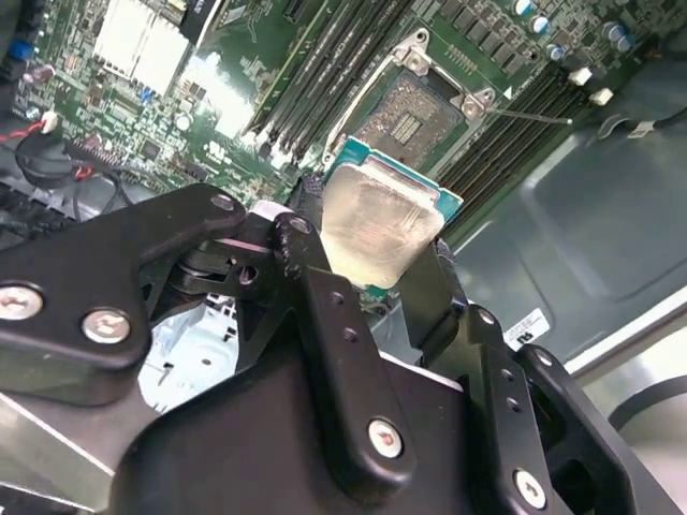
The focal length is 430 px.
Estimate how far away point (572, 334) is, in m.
0.21
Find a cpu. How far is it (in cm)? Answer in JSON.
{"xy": [380, 231], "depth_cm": 14.7}
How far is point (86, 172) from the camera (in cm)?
29.3
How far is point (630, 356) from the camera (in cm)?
18.4
